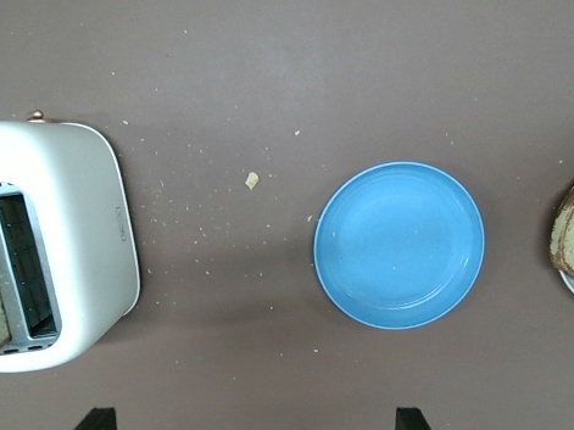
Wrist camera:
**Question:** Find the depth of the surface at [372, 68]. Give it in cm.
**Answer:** Approx. 53.9 centimetres

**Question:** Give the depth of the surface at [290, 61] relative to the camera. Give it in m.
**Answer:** Approx. 0.537 metres

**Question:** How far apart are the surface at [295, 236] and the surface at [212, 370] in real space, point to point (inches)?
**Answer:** Approx. 7.9 inches

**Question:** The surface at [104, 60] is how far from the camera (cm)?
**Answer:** Approx. 53.4 centimetres

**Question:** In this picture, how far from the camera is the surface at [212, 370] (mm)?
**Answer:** Approx. 588 millimetres

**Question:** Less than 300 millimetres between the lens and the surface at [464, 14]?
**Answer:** No

